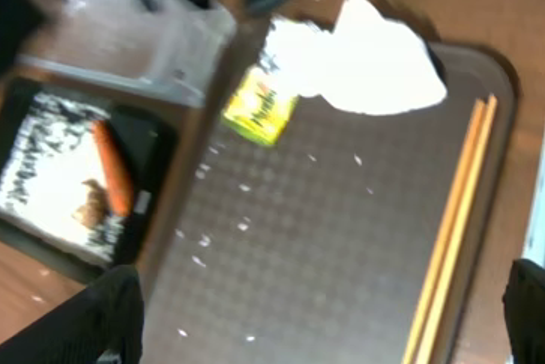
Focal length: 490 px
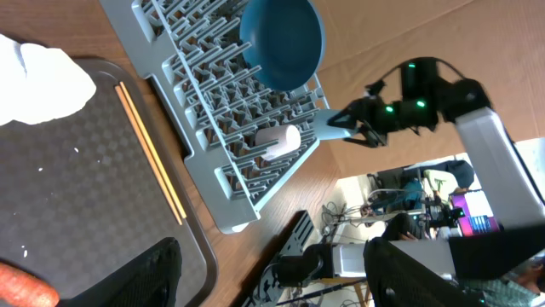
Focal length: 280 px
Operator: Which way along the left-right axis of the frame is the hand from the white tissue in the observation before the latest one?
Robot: left
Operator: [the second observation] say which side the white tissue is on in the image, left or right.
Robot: left
